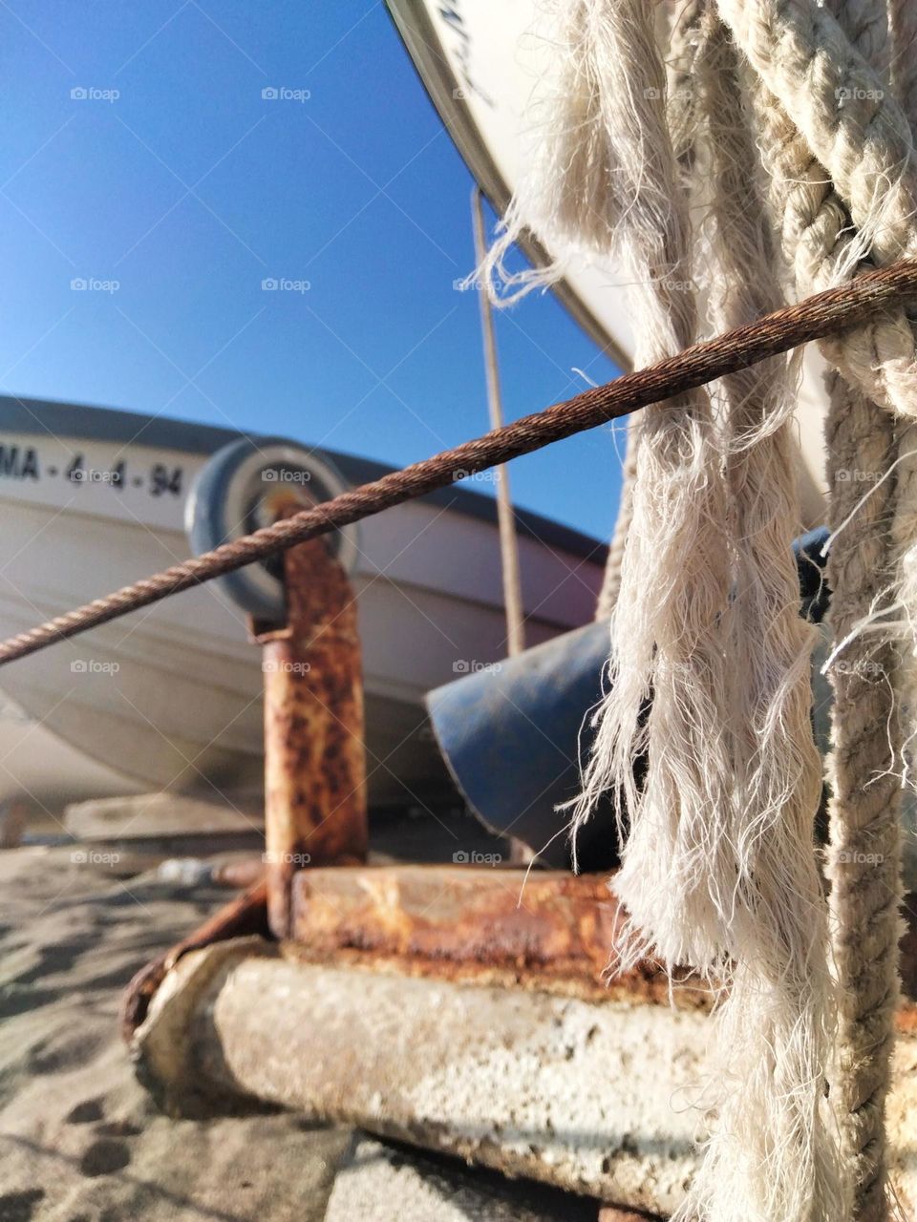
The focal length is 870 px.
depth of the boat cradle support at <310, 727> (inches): 26.7
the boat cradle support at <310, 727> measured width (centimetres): 7.5
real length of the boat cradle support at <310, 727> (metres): 0.340
